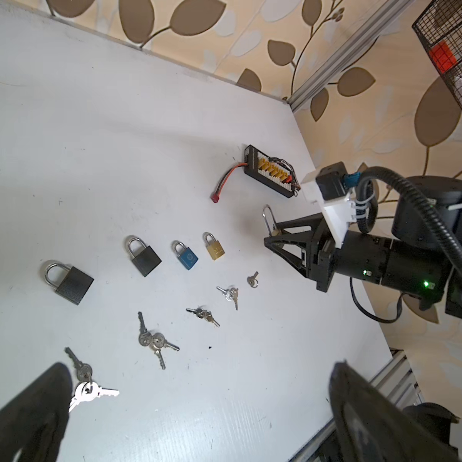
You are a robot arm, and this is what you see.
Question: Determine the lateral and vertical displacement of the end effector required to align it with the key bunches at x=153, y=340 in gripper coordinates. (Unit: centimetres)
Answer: 5.9 centimetres to the left / 17.5 centimetres down

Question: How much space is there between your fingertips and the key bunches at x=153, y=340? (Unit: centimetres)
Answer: ~25.3 centimetres

